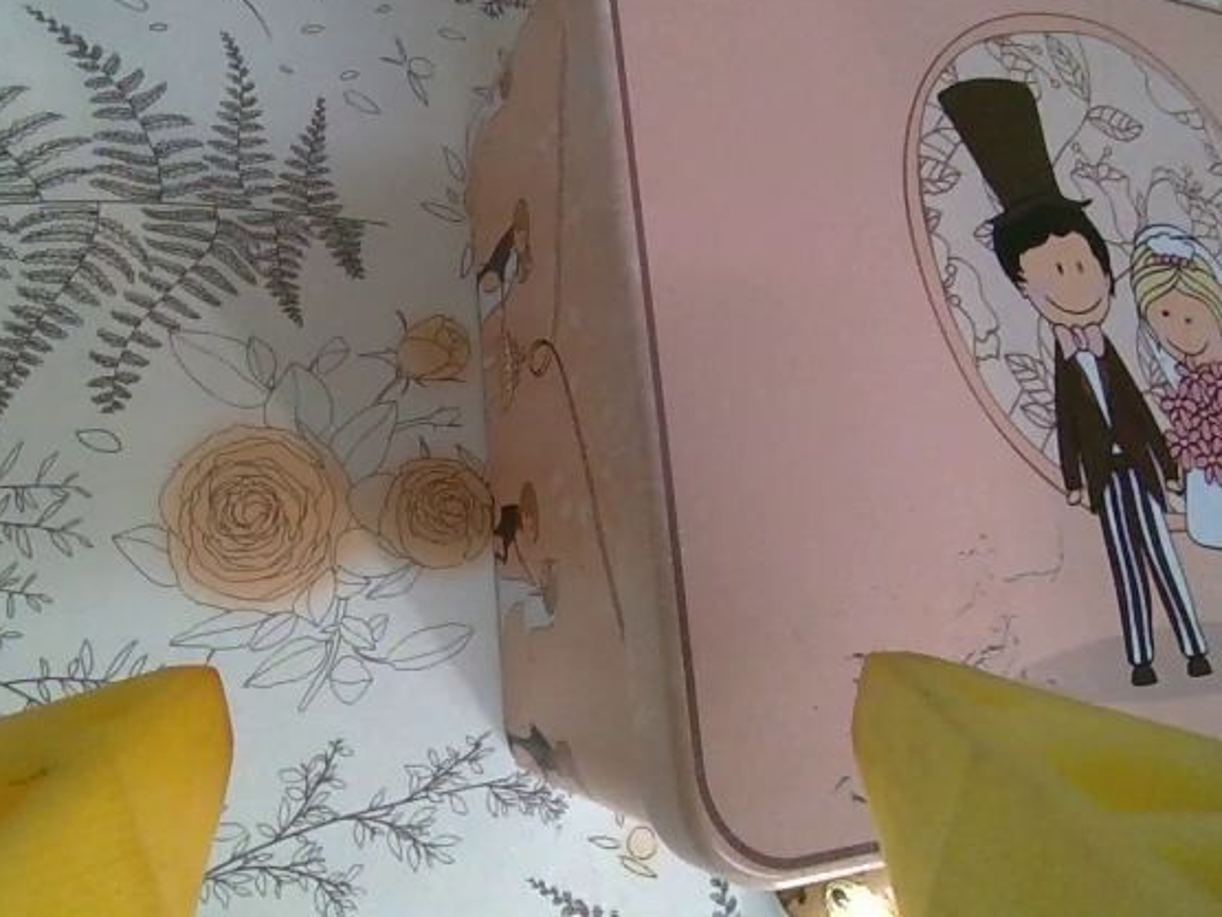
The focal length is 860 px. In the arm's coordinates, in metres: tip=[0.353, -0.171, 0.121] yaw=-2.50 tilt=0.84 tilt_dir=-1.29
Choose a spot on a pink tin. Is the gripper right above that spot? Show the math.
Pink tin: at (823, 181)
Going straight down, the gripper lands at: (366, 691)
Error right in the picture ≈ 0.062 m
Error up in the picture ≈ 0.088 m
Picture right, in the arm's axes = (cos(yaw), sin(yaw)) = (cos(-2.50), sin(-2.50)) = (-0.801, -0.598)
Picture up, in the arm's axes = (-sin(yaw), cos(yaw)) = (0.598, -0.801)
Move = error right · picture right + error up · picture up = 0.062 · (-0.801, -0.598) + 0.088 · (0.598, -0.801) = (0.003, -0.108) m
Target = tip + move = (0.353, -0.171) + (0.003, -0.108) = (0.356, -0.279) m
Length of the move = √(0.003² + (-0.108)²) = 0.108 m
Lined up (within 0.02 m)? 0.108 ≥ 0.02, so no
